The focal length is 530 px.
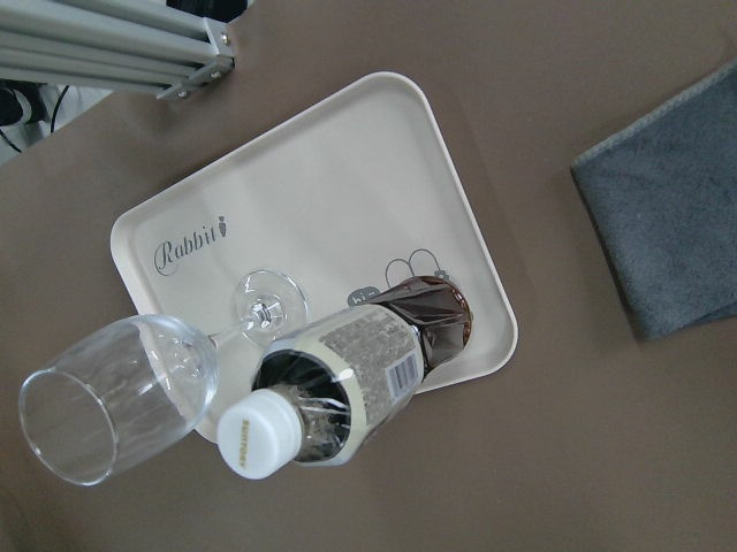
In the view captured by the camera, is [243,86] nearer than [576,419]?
No

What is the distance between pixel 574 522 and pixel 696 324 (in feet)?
0.562

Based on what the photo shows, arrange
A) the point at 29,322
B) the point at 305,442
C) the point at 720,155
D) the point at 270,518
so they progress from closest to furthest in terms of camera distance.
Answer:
the point at 305,442 < the point at 720,155 < the point at 270,518 < the point at 29,322

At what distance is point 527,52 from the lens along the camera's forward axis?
33.1 centimetres

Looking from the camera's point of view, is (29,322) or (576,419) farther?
(29,322)

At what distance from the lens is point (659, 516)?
1.213 feet

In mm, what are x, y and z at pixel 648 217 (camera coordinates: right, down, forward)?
(168, -34, 321)

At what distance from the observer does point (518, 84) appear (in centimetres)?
33.7

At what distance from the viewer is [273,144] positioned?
40.2 centimetres

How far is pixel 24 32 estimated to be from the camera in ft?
0.841

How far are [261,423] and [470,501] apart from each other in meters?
0.313

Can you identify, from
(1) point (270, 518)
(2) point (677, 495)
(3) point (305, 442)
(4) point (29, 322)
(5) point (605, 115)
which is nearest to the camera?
(3) point (305, 442)

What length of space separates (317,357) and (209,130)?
300 millimetres

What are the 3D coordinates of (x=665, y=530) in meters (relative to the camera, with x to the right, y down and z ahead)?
(0.206, 0.180, 0.371)

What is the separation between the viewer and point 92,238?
0.488 m

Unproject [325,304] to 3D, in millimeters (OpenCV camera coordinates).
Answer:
(-35, 24, 421)

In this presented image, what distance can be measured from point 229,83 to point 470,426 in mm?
318

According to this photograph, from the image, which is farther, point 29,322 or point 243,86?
point 29,322

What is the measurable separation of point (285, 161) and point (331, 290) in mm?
105

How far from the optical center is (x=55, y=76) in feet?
1.015

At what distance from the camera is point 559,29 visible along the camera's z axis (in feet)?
1.058

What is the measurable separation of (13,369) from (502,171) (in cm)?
54.8

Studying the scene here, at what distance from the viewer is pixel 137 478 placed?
1.785 ft
